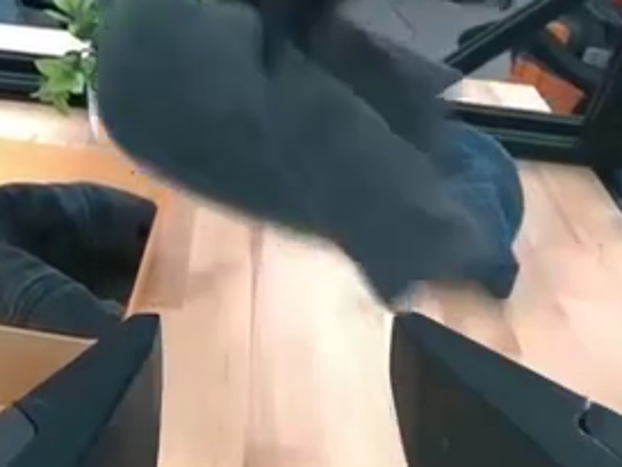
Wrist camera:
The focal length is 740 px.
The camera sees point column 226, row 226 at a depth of 0.58 m.
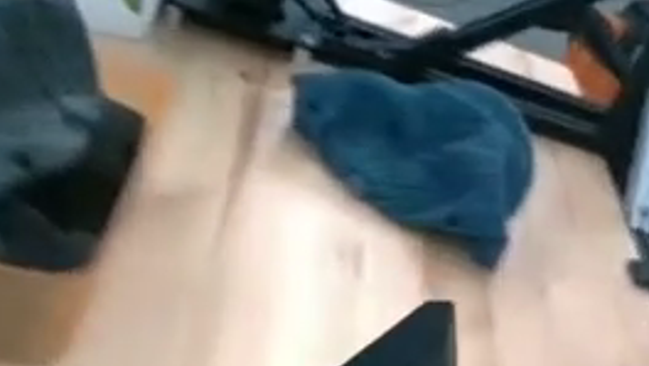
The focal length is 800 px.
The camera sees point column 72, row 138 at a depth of 0.38 m.
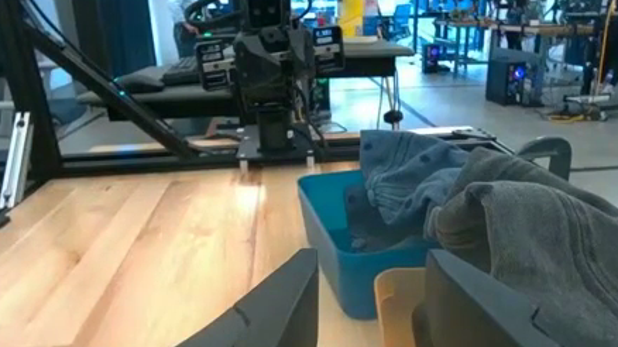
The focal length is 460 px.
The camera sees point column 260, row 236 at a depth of 0.53 m.
